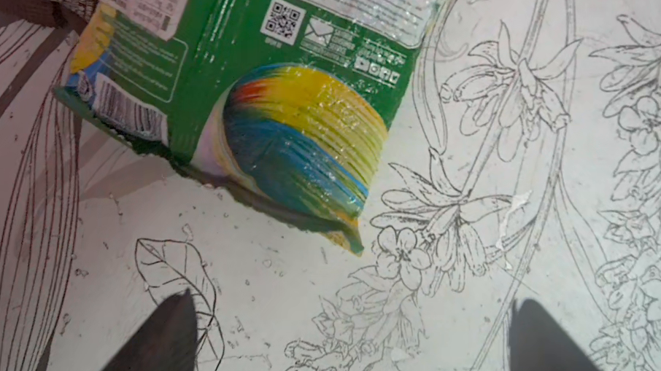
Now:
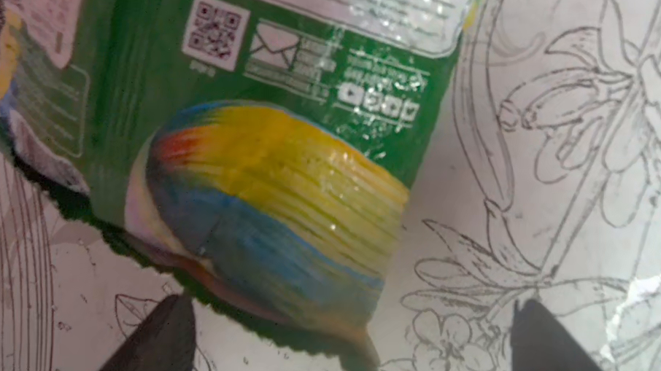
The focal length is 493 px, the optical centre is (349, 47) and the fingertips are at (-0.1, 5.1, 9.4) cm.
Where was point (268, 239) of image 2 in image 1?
[304, 152]
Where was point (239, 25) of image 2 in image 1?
[299, 18]
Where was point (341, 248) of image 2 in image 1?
[350, 161]
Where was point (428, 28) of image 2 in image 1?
[407, 30]
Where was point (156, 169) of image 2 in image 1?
[232, 107]
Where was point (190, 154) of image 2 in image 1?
[259, 96]
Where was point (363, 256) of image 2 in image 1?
[362, 168]
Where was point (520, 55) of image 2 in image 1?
[454, 55]
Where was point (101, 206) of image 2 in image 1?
[177, 140]
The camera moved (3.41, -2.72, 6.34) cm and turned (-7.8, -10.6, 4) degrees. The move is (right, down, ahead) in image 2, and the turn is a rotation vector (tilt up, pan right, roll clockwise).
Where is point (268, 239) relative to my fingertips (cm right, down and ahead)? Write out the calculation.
Same point in image 1: (304, 152)
Lens distortion: small
Without the rotation = (304, 152) rotated by (7.8, 10.6, -4) degrees = (401, 83)
Disparity in y = 83 − 239 = -156 px
Pixels from centre = 83 − 47 = 36 px
Depth = (focal length × move down − pixels from centre × move ahead) ÷ disparity = (493 × (-2.72) − 36 × 6.34) ÷ (-156) = (-1340.96 − 228.24) ÷ (-156) = -1569.2 ÷ (-156) = 10.1 cm
Right of the camera ≈ -1.7 cm
Down from the camera ≈ 3.7 cm
From the fingertips = (right, down, depth) − fingertips = (-1.7, 3.7, 10.1) − (-0.1, 5.1, 9.4) = (-1.6, -1.4, 0.7) cm
Between the fingers? maybe
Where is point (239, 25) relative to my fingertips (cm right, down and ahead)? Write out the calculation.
Same point in image 1: (299, 18)
Lens distortion: small
Without the rotation = (299, 18) rotated by (7.8, 10.6, -4) degrees = (386, -50)
Disparity in x = 386 − 239 = 147 px
Pixels from centre = 386 − 349 = 37 px
Depth = (focal length × move right − pixels from centre × move ahead) ÷ disparity = (493 × 3.41 − 37 × 6.34) ÷ 147 = (1681.13 − 234.58) ÷ 147 = 1446.55 ÷ 147 = 9.8 cm
Right of the camera = (x − centre x) × depth ÷ focal length = (239 − 349) × 9.8 ÷ 493 = -2.2 cm
Down from the camera = (y − centre y) × depth ÷ focal length = (25 − 47) × 9.8 ÷ 493 = -0.4 cm
From the fingertips = (right, down, depth) − fingertips = (-2.2, -0.4, 9.8) − (-0.1, 5.1, 9.4) = (-2.1, -5.5, 0.4) cm
Between the fingers? no
